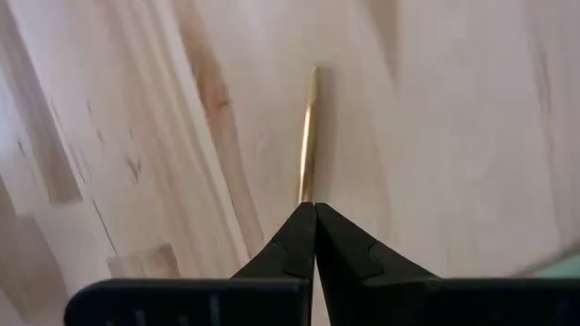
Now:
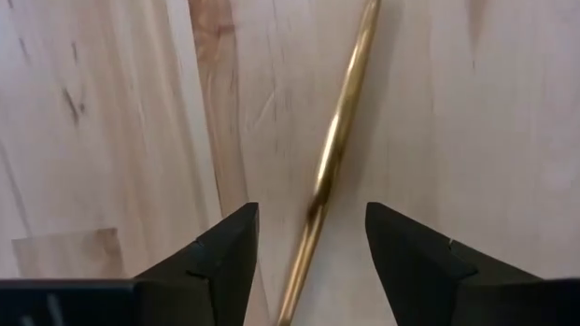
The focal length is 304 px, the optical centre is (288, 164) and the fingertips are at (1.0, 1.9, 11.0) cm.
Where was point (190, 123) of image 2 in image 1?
[209, 168]
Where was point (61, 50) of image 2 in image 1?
[123, 135]
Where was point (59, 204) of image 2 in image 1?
[132, 232]
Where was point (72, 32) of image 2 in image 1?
[128, 122]
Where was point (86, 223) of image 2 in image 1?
[150, 243]
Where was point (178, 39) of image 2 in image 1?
[194, 115]
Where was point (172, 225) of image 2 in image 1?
[207, 237]
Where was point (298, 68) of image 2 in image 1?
[274, 121]
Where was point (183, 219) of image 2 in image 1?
[214, 233]
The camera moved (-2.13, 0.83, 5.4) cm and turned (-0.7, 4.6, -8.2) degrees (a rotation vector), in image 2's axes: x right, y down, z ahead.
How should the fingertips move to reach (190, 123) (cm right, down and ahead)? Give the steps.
Match in image 1: (209, 168)
Lens distortion: small
With the camera's turn undone = (209, 168) rotated by (0.7, -4.6, 8.2) degrees = (183, 151)
Parallax in y = 151 - 123 = 28 px
Pixels from centre = 151 - 164 = -13 px
Depth = (focal length * move down - pixels from centre * move ahead) / parallax = (304 * 0.83 - (-13) * 5.4) / 28 = (252.32 - (-70.2)) / 28 = 322.52 / 28 = 11.5 cm
Right of the camera = (x - centre x) * depth / focal length = (190 - 288) * 11.5 / 304 = -3.7 cm
Down from the camera = (y - centre y) * depth / focal length = (123 - 164) * 11.5 / 304 = -1.6 cm
From the fingertips = (right, down, depth) - fingertips = (-3.7, -1.6, 11.5) - (1.0, 1.9, 11.0) = (-4.7, -3.5, 0.5) cm
If I closed now, would that point be between the fingertips? no
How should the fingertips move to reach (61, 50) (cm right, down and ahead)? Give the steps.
Match in image 1: (123, 135)
Lens distortion: small
With the camera's turn undone = (123, 135) rotated by (0.7, -4.6, 8.2) degrees = (96, 104)
Parallax in y = 104 - 50 = 54 px
Pixels from centre = 104 - 164 = -60 px
Depth = (focal length * move down - pixels from centre * move ahead) / parallax = (304 * 0.83 - (-60) * 5.4) / 54 = (252.32 - (-324)) / 54 = 576.32 / 54 = 10.7 cm
Right of the camera = (x - centre x) * depth / focal length = (61 - 288) * 10.7 / 304 = -8.0 cm
Down from the camera = (y - centre y) * depth / focal length = (50 - 164) * 10.7 / 304 = -4.0 cm
From the fingertips = (right, down, depth) - fingertips = (-8.0, -4.0, 10.7) - (1.0, 1.9, 11.0) = (-9.0, -5.9, -0.3) cm
If I closed now, would that point be between the fingertips? no
